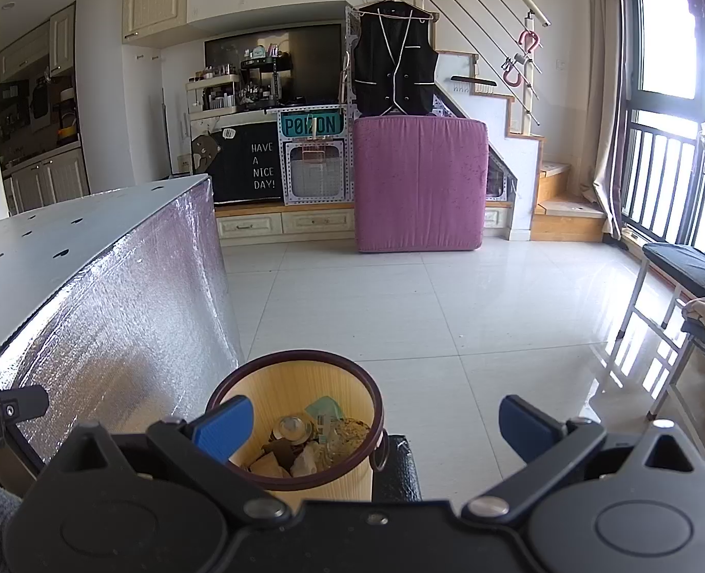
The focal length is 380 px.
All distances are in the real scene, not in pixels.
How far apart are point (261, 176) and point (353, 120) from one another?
652mm

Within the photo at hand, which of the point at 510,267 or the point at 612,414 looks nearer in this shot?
the point at 612,414

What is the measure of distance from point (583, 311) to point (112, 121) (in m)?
2.940

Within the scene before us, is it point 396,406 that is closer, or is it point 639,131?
point 396,406

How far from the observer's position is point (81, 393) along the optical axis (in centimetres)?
32.3

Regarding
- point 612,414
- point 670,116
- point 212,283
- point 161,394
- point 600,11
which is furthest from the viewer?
point 600,11

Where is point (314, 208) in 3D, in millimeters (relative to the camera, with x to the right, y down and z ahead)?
(-232, -472, 2265)

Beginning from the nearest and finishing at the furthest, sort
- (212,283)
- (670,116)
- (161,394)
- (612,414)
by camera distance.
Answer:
(161,394), (212,283), (612,414), (670,116)

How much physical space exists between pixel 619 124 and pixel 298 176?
87.50 inches

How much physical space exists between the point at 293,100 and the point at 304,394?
209.6cm

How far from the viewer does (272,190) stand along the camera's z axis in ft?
7.460

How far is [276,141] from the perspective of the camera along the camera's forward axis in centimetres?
212.1

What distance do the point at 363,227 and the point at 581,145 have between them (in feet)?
5.938

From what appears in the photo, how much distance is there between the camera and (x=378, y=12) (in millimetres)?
1668

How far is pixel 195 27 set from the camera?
1.819 meters

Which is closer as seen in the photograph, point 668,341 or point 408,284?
point 668,341

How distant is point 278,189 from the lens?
89.34 inches

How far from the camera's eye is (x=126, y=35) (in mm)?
1680

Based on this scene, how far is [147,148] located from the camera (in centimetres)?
222.7

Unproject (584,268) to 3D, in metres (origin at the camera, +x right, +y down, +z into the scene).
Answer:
(1.381, -0.122, 1.985)

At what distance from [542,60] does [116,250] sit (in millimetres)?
2848

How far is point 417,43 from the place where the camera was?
174.3cm

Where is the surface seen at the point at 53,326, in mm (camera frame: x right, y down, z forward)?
(-291, 34, 285)
